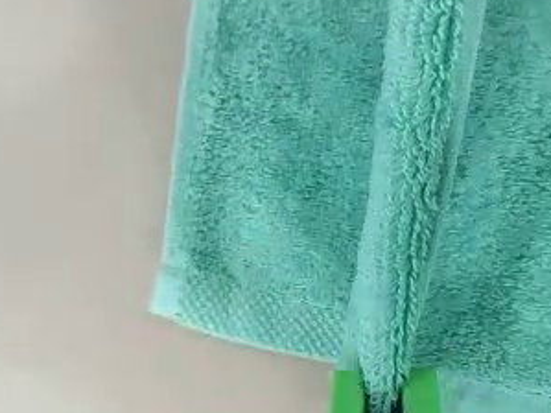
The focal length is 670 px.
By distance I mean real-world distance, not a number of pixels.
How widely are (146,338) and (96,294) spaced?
0.86 inches

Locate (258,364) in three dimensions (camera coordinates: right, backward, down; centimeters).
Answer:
(-0.6, -20.4, 4.9)

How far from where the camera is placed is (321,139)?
0.562ft

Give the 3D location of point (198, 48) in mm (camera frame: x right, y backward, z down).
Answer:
(-22, -179, -43)

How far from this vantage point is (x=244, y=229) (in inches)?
7.29

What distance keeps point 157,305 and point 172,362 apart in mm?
21

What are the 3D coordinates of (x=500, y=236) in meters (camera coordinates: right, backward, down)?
(0.057, -0.163, 0.008)

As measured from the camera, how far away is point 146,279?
207mm

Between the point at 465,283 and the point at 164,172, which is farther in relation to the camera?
the point at 164,172

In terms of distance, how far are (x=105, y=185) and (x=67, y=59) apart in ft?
0.131

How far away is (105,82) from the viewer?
7.57 inches

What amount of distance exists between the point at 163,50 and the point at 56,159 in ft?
0.167

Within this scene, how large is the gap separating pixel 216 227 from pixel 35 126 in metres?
0.069

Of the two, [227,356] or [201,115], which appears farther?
[227,356]

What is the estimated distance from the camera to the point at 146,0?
0.599ft

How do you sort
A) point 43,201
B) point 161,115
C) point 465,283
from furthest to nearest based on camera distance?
point 43,201, point 161,115, point 465,283

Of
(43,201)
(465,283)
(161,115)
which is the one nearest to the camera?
(465,283)

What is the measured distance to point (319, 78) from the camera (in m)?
0.168

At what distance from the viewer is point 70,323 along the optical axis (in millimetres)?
220

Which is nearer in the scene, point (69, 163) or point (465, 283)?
point (465, 283)

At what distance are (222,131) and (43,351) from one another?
0.362 ft

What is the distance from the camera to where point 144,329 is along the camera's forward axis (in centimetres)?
21.2

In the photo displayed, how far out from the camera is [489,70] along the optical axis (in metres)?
0.154
